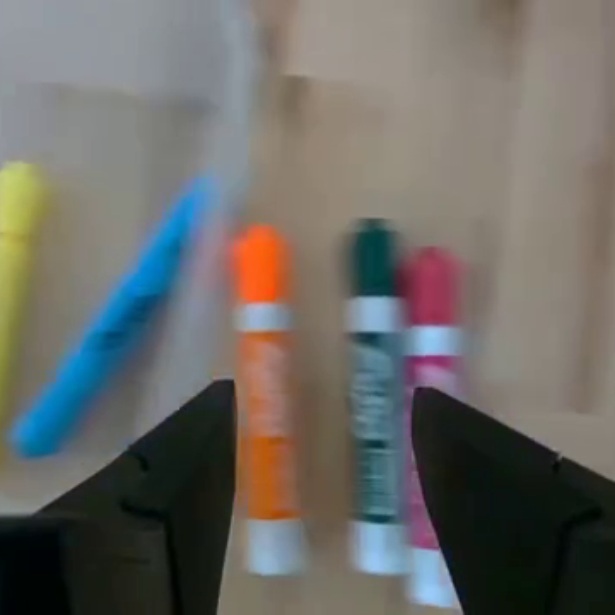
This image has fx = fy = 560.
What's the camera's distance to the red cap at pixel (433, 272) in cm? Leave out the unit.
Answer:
19.1
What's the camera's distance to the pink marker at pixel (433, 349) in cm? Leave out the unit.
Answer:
18.8
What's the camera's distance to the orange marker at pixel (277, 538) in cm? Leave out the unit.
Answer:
18.8
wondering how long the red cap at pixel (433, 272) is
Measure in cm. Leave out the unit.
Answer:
2.6
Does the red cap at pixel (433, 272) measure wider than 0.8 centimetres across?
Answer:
yes
